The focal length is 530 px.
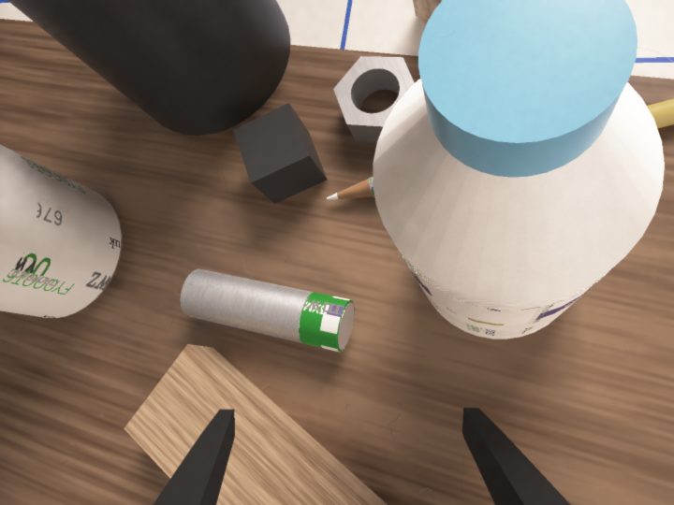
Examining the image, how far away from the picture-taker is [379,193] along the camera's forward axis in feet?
0.396

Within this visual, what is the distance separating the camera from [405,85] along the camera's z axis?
21.9 centimetres

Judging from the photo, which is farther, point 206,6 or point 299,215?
point 299,215

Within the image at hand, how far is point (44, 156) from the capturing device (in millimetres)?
284

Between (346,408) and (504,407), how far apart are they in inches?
2.37

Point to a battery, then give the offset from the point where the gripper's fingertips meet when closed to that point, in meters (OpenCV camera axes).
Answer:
(269, 309), offset (-0.031, -0.032, 0.038)

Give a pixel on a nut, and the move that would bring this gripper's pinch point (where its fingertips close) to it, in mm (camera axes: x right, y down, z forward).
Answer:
(365, 84), offset (9, -128, 64)

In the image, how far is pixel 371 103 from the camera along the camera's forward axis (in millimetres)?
241

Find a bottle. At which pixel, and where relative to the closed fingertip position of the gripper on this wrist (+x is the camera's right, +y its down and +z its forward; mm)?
(511,129), offset (20, -71, -95)

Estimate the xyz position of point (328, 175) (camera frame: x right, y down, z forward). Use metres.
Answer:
(-0.004, -0.035, 0.238)

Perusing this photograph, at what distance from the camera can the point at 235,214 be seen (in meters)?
0.245

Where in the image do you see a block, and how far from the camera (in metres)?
[260, 443], 0.195 metres

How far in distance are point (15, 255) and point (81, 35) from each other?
0.085 meters

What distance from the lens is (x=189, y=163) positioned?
0.259 m

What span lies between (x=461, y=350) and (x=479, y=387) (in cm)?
1.5

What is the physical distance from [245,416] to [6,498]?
0.134 meters

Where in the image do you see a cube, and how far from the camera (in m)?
(279, 154), 0.216 m

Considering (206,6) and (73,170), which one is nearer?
(206,6)

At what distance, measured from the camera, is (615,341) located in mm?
192

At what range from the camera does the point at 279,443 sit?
193 mm

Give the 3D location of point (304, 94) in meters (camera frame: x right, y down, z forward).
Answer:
(-0.015, -0.075, 0.251)

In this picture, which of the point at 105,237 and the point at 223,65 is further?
the point at 105,237
